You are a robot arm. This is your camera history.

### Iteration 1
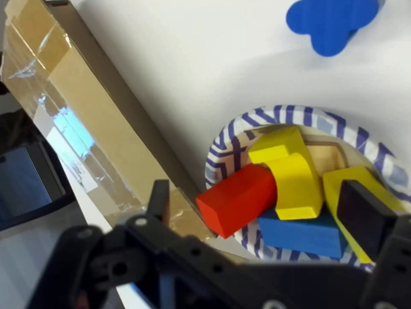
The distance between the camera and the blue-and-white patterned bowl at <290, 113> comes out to 19.8cm.
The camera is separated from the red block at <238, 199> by 23.2cm.
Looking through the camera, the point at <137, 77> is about 30.4cm away.

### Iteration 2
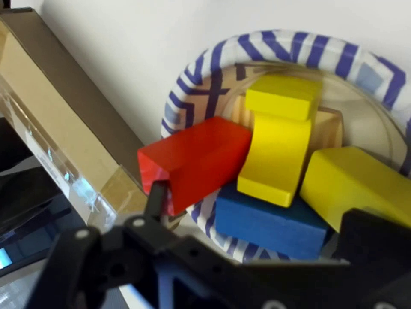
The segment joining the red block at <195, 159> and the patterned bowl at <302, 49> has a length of 7.3cm.
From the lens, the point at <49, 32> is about 30.5cm away.
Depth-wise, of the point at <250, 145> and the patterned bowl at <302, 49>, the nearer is the patterned bowl at <302, 49>.
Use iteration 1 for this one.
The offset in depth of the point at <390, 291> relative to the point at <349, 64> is -13.0cm.
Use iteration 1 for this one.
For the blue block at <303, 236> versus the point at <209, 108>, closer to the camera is the blue block at <303, 236>.

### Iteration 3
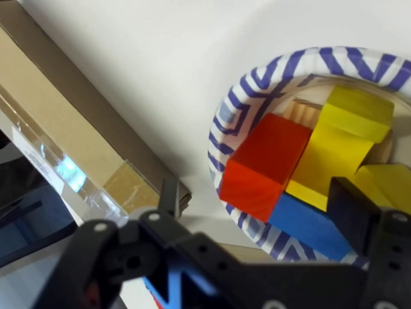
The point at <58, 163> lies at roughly 27.9cm from the camera.
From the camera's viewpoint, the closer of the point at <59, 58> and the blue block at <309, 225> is the blue block at <309, 225>.
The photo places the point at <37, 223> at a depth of 299.3cm.

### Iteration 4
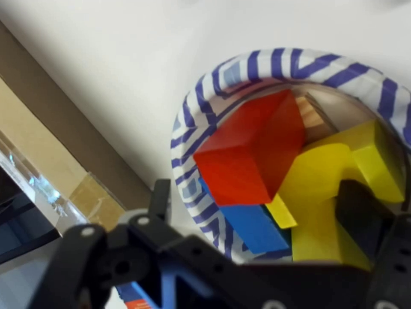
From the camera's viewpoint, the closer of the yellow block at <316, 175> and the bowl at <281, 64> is the bowl.

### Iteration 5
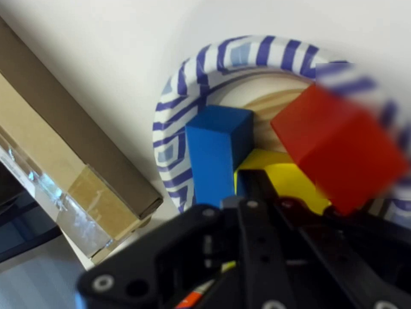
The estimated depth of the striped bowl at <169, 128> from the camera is 18.6cm.
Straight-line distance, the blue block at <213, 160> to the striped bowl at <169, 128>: 3.3cm.
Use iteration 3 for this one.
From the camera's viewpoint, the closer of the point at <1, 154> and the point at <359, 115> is the point at <359, 115>.
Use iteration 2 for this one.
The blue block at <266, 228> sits 17.5cm from the camera.
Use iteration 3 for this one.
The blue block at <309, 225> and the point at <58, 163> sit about 21.7cm from each other.
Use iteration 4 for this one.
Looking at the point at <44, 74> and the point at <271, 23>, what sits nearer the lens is the point at <271, 23>.
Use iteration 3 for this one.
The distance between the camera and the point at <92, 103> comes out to 26.2cm.
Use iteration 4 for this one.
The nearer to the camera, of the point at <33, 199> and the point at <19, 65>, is the point at <19, 65>.
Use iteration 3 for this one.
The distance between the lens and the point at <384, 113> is 15.1cm.
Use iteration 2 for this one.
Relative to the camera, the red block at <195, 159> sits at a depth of 16.3cm.
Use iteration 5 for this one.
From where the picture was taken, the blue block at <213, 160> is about 17.9cm away.
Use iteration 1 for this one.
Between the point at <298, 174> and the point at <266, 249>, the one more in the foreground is the point at <298, 174>.
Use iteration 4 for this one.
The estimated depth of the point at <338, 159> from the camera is 14.9cm.
